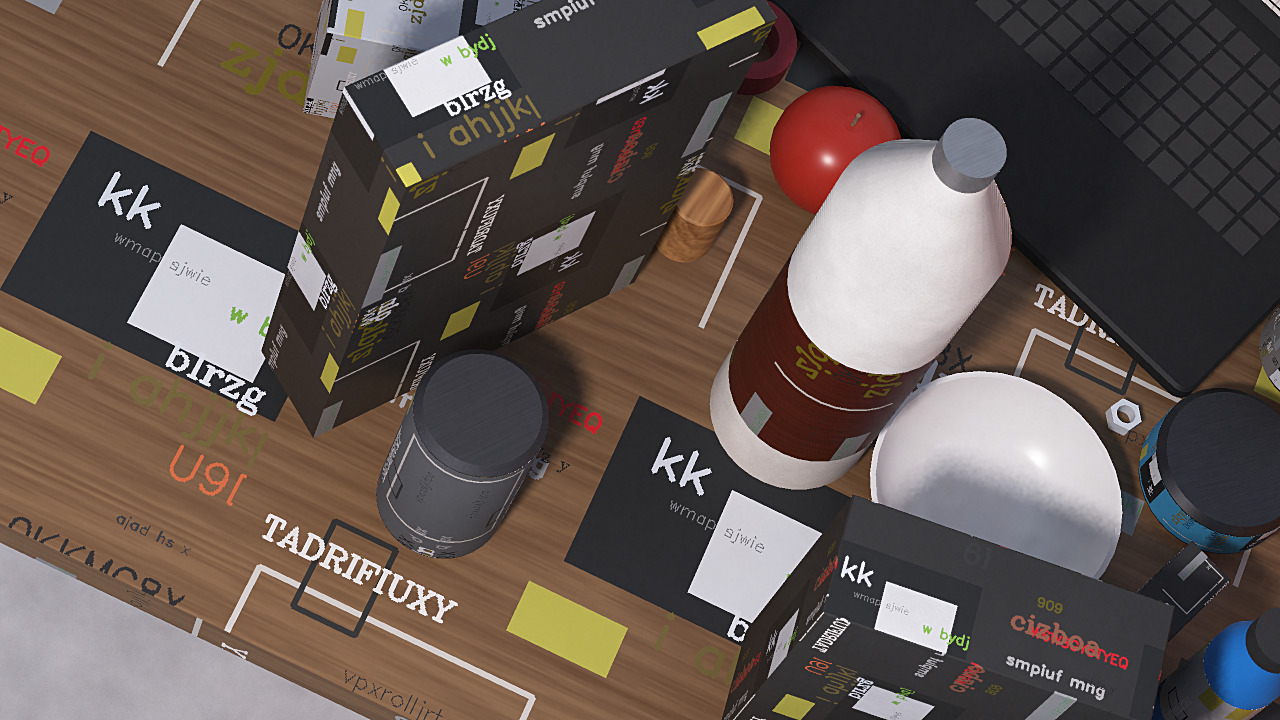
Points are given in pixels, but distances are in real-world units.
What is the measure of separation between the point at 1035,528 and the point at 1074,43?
29.4 cm

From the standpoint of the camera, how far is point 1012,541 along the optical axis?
5.835 ft

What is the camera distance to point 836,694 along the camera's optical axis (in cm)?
160.5

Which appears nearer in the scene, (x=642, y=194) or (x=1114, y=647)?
(x=1114, y=647)

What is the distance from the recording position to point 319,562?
1.691 meters

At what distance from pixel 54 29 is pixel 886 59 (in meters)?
0.454

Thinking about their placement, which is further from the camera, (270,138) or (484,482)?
(270,138)

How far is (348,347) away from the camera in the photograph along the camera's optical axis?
1613mm

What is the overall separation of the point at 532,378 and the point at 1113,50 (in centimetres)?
46.3

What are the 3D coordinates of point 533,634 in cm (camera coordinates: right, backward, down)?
(-5.4, -170.1, 13.8)

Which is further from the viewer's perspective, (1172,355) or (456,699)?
(1172,355)

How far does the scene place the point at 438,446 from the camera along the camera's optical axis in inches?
62.89

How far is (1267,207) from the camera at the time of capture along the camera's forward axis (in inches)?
74.29

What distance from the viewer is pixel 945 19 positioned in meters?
1.889

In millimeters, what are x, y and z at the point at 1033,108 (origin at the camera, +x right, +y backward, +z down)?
(219, -1879, -140)

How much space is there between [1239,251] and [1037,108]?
0.137 meters

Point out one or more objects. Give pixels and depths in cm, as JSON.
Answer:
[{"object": "can", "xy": [461, 453], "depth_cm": 159.8}]

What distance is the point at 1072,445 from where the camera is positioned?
1.788m
